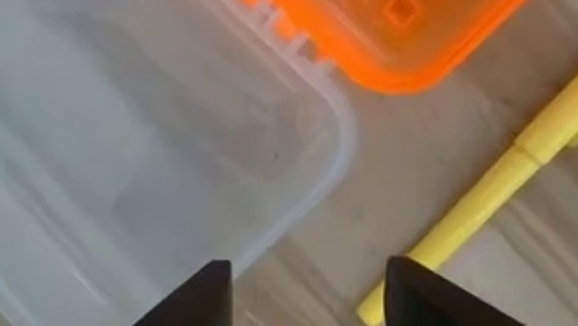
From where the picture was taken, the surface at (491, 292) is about one hundred eighty-nine millimetres away.
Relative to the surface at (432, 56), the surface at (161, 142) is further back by thirty-two millimetres.
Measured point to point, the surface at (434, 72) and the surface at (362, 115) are thirty-six millimetres apart.
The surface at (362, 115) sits one hundred ninety millimetres from the camera.
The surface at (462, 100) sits one hundred eighty-three millimetres from the camera.
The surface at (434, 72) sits one hundred fifty-eight millimetres from the camera.
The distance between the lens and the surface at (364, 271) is one hundred ninety-six millimetres.
